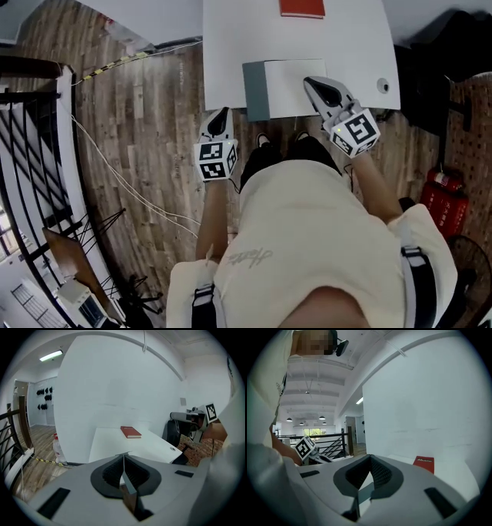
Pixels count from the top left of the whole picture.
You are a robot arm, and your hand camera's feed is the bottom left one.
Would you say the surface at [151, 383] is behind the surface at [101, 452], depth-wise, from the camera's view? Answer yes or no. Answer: Yes.
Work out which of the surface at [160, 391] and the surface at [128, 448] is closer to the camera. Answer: The surface at [128, 448].
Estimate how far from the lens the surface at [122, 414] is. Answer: Approx. 695 millimeters.
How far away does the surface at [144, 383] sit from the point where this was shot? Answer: Approx. 634 millimeters.
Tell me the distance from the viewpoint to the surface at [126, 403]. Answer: Approx. 665 millimeters.
